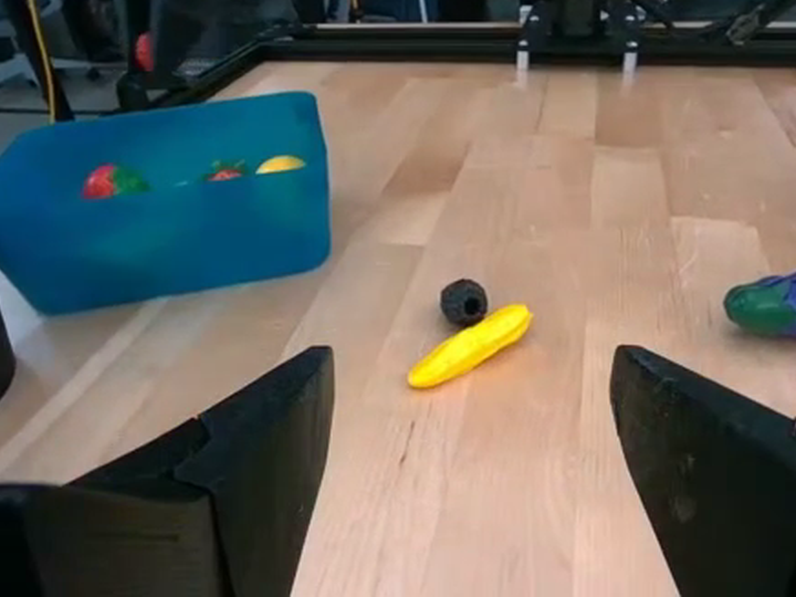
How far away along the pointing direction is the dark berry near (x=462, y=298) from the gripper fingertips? 16.0 centimeters
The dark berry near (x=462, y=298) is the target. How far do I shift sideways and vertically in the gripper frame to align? right 1.4 centimeters; down 5.0 centimeters
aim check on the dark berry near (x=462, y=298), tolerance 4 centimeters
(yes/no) no
